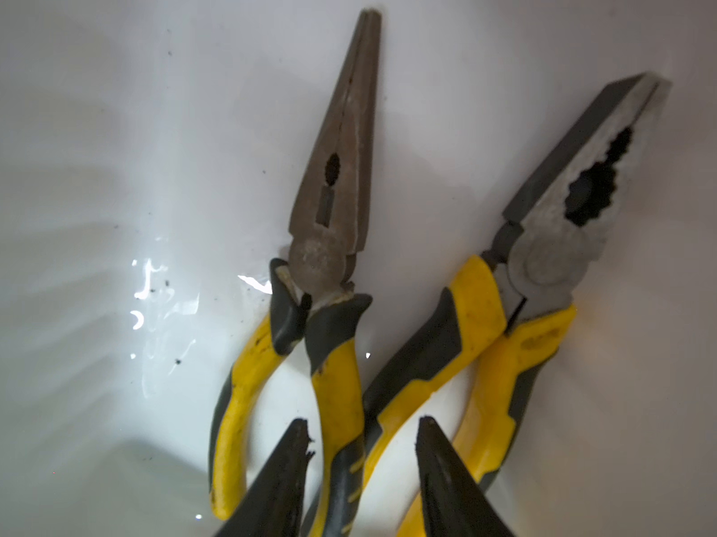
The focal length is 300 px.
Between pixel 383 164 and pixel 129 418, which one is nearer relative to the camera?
pixel 383 164

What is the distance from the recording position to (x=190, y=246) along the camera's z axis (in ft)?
0.322

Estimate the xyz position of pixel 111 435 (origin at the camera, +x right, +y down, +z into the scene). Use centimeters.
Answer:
(-9.5, 6.0, 12.0)

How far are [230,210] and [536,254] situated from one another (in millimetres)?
89

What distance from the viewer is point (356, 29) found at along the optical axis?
73 millimetres

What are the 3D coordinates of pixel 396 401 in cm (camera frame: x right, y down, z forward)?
(1.1, 3.6, 8.7)

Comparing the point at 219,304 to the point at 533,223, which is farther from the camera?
the point at 219,304

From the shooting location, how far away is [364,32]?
7.2cm

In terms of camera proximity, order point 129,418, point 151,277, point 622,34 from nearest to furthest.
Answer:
1. point 622,34
2. point 151,277
3. point 129,418

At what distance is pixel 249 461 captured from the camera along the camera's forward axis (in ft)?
0.418

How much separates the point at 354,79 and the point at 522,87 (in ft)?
0.146

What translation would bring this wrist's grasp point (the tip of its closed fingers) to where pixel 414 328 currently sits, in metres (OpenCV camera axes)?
(0.016, -0.030, 0.009)

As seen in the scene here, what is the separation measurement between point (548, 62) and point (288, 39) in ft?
0.222

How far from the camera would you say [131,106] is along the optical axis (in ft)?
0.277

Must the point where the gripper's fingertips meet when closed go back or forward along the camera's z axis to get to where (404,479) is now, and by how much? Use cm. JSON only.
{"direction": "forward", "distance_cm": 3.2}

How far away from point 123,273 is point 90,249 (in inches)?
0.44

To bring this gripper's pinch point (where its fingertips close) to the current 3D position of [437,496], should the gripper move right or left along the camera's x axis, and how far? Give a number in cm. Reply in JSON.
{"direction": "right", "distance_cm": 1.7}

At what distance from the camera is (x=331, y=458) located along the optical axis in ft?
0.271

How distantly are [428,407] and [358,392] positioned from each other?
0.041 meters

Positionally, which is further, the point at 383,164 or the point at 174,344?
the point at 174,344

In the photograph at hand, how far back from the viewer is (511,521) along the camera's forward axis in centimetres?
10.1

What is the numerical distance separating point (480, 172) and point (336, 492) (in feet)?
0.304

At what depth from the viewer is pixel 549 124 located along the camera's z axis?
0.080 meters

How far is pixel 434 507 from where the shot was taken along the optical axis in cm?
8.3

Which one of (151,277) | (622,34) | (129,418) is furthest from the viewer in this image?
(129,418)

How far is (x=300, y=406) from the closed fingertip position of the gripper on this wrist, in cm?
3.4

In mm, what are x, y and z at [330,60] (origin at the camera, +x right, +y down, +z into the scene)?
(-7, -51, 79)
